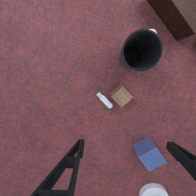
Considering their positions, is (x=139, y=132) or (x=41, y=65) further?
(x=139, y=132)

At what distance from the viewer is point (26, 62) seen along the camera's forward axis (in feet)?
1.127

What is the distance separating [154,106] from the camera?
36.3 cm

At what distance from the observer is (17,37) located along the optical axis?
1.083ft

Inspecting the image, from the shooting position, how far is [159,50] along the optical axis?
227 millimetres

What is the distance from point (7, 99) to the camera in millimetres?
368

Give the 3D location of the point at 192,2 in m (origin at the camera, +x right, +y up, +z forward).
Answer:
(0.183, 0.185, 0.249)

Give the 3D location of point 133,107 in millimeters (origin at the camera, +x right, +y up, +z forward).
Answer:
(103, -27, 364)

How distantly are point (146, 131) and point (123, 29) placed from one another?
0.291 meters

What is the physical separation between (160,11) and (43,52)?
30.4 centimetres

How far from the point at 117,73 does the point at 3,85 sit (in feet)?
1.084

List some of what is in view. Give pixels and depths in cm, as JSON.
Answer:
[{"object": "block", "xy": [121, 95], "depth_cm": 31.7}, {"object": "cup", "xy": [141, 50], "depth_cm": 29.6}, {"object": "cube", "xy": [149, 154], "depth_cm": 33.4}, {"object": "plug", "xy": [104, 100], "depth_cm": 34.8}]

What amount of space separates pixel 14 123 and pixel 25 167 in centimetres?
16.0

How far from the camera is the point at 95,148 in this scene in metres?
0.395

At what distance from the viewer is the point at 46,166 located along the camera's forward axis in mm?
415

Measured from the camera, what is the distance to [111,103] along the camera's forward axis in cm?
35.2
